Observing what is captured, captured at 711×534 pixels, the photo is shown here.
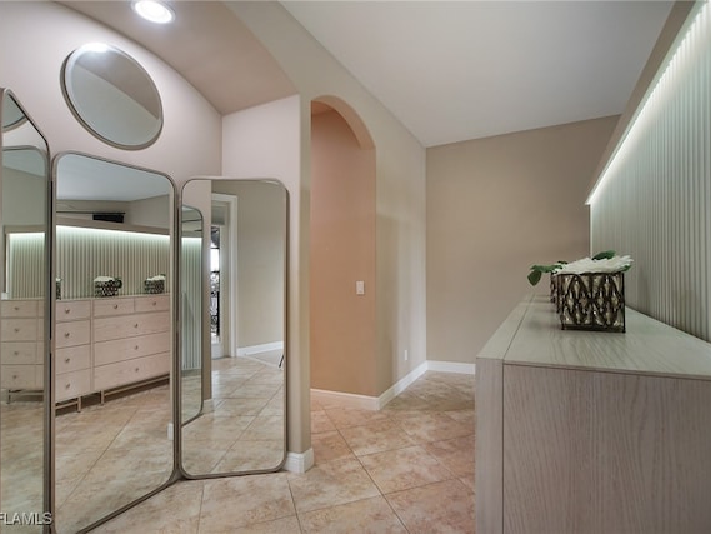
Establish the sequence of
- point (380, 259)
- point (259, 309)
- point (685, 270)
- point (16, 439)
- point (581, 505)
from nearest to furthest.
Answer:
point (581, 505) → point (685, 270) → point (16, 439) → point (259, 309) → point (380, 259)

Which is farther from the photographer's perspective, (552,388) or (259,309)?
(259,309)

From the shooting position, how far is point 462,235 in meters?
4.23

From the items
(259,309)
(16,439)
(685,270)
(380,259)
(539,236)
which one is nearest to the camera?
(685,270)

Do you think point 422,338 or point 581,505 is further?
point 422,338

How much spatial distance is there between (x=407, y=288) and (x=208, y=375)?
228cm

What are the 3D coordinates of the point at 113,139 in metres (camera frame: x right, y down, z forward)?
(-1.21, -0.64, 1.82)

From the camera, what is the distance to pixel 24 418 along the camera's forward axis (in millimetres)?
1389

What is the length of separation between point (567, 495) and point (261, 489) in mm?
1796

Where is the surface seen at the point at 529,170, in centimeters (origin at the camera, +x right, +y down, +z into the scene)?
(194, -107, 391)

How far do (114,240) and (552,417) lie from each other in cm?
199

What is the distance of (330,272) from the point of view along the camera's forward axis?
3437 millimetres

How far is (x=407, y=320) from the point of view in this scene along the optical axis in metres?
3.87

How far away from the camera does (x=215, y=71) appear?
7.04ft

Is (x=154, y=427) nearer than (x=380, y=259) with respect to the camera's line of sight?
Yes

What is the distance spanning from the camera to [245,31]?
1887 mm

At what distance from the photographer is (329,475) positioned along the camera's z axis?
2.13m

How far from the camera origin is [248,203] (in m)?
2.25

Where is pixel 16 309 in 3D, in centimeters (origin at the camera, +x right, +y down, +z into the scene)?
(-124, 16, 135)

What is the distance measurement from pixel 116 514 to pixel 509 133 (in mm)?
4531

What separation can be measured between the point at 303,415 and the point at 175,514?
77cm

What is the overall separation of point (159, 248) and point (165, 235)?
0.26 ft

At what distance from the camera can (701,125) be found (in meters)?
0.96
